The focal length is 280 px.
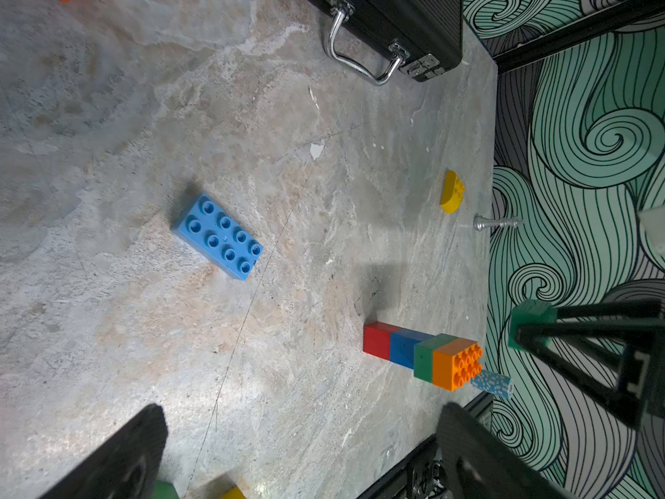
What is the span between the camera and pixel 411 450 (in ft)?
1.51

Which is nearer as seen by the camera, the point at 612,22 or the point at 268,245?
the point at 268,245

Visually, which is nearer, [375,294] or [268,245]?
[268,245]

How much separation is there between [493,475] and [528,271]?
2.518ft

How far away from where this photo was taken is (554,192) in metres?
0.69

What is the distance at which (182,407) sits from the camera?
7.93 inches

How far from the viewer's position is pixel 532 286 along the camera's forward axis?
71.0cm

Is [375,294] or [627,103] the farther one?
[627,103]

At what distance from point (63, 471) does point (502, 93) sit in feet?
3.15

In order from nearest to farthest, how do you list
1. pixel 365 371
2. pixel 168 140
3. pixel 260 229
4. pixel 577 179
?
1. pixel 168 140
2. pixel 260 229
3. pixel 365 371
4. pixel 577 179

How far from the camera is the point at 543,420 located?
0.69 metres

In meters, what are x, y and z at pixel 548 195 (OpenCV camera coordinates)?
(0.480, -0.113, 0.692)

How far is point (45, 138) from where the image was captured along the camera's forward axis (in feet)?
0.47

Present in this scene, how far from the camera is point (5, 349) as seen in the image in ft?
0.43

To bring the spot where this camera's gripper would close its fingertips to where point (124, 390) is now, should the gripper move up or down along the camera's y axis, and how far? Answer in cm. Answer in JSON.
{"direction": "down", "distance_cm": 3.7}

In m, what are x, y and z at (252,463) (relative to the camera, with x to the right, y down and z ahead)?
(-0.075, 0.185, 0.248)

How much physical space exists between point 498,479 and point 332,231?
261 mm

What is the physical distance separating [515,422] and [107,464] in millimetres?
890

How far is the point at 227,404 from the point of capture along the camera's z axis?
0.751ft

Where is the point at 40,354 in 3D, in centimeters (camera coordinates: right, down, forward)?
(-17.0, 5.7, 14.3)

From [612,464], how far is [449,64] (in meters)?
0.78

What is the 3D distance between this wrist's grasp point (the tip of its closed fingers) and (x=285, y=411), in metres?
0.21

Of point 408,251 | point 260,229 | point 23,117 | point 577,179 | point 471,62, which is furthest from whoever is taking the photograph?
point 577,179

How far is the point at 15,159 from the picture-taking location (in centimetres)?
13.5

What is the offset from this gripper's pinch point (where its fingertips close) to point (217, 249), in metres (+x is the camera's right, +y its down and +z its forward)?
(-0.075, -0.052, 0.106)

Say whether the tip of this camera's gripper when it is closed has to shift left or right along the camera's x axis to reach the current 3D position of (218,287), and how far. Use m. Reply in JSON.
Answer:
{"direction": "left", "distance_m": 0.084}

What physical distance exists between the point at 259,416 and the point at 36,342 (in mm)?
178
